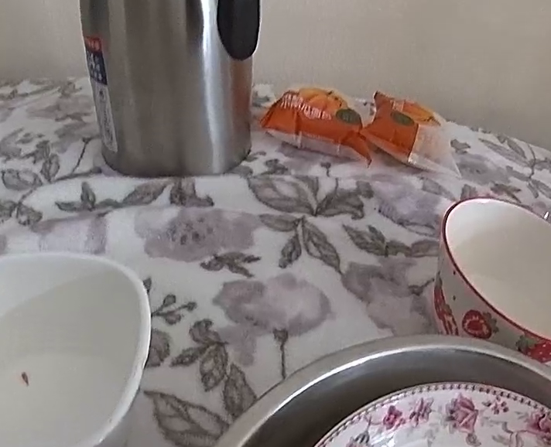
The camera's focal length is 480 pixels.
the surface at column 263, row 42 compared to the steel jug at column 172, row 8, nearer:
The steel jug at column 172, row 8.
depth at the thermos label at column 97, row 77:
325 millimetres.
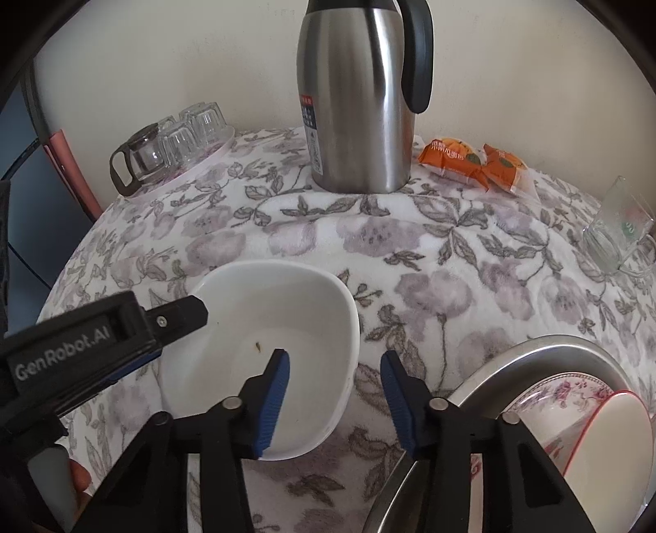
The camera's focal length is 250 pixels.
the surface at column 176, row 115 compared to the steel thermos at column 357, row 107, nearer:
The steel thermos at column 357, row 107.
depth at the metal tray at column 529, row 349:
108 millimetres.
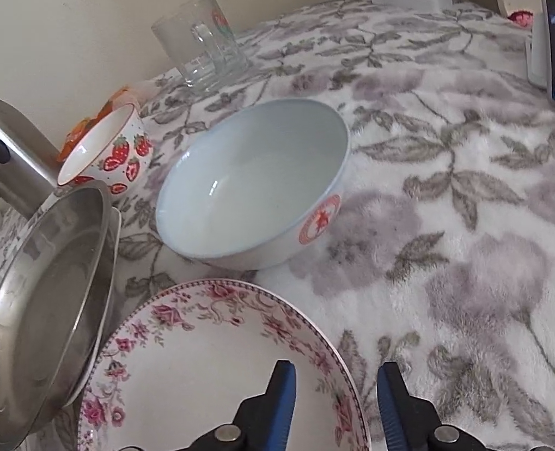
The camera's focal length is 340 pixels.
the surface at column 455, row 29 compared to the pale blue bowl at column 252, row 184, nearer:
The pale blue bowl at column 252, row 184.
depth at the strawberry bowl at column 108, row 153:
281 millimetres.
